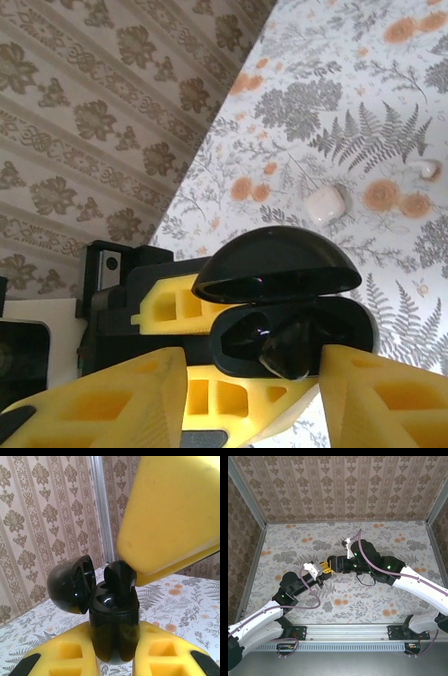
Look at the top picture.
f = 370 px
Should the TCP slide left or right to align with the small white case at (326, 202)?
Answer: right
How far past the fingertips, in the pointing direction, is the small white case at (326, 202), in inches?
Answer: 13.3 in
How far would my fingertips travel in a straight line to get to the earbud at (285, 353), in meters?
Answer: 0.009 m
